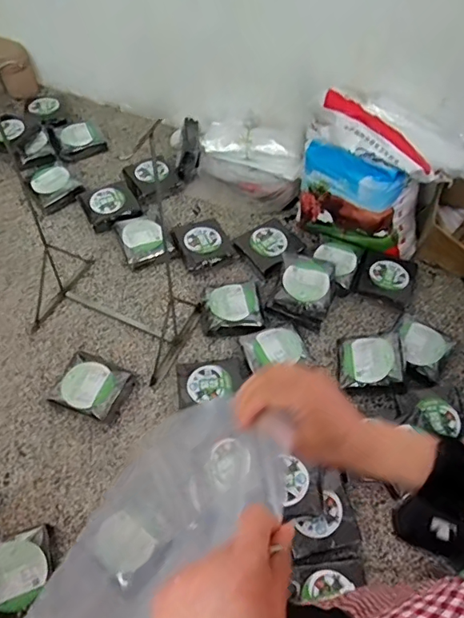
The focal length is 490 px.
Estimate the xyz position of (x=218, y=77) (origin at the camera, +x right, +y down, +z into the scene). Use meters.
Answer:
(-0.057, -0.937, 1.999)

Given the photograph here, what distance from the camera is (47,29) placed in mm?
2270

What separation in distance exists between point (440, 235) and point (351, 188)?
35.4cm

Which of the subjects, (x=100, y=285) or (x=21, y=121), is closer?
(x=100, y=285)

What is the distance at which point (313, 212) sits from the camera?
5.963ft

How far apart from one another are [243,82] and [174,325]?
40.96 inches

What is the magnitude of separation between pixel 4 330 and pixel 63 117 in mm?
1101

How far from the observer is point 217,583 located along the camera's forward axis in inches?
10.64

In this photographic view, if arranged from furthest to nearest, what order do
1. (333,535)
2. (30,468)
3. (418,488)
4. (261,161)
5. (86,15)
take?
(86,15), (261,161), (30,468), (333,535), (418,488)

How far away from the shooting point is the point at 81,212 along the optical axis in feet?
6.352

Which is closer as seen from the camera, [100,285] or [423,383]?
[423,383]

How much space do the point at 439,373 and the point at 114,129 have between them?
1676 millimetres

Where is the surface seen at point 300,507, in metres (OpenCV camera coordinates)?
(0.172, 0.498, 1.237)

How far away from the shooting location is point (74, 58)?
232.9 cm

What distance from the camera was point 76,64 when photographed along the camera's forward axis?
92.27 inches

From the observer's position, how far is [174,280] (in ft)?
5.821

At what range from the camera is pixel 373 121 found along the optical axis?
5.124 feet

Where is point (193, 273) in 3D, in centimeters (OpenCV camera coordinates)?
(-14.0, -13.0, 177.4)

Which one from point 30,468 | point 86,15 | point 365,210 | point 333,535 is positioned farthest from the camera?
point 86,15

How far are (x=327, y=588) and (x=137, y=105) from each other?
6.945ft

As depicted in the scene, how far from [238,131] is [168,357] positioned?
93.2 cm

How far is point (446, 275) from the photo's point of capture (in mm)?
1803

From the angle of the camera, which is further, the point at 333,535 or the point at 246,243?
the point at 246,243
